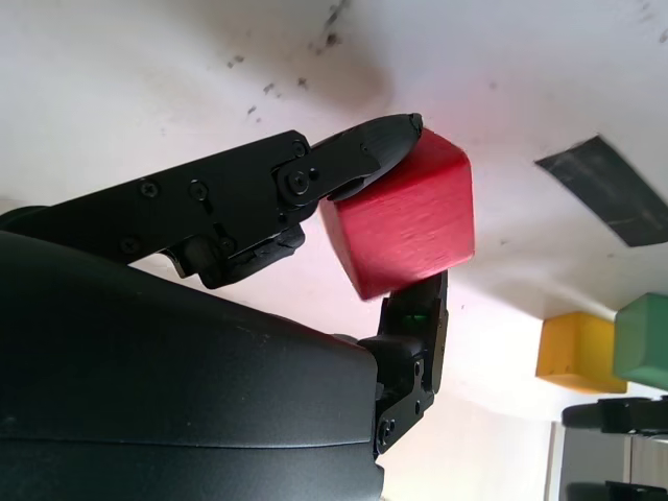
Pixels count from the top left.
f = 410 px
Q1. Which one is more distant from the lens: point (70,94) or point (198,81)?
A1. Point (70,94).

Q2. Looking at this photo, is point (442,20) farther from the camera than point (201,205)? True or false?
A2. True.

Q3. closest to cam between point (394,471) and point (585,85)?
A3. Point (585,85).

